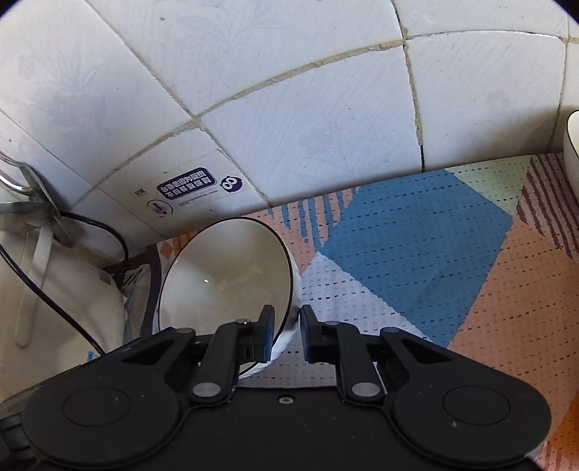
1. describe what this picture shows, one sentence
A black gripper reaches toward a white cup on a colorful geometric-patterned surface, with a white tiled wall behind it.
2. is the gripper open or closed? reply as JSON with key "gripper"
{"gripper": "open"}
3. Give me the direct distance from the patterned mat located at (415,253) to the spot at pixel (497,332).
87 mm
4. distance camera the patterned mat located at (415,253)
186 mm
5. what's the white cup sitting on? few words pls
a colorful patterned mat
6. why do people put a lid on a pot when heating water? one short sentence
A lid traps heat so the water boils faster.
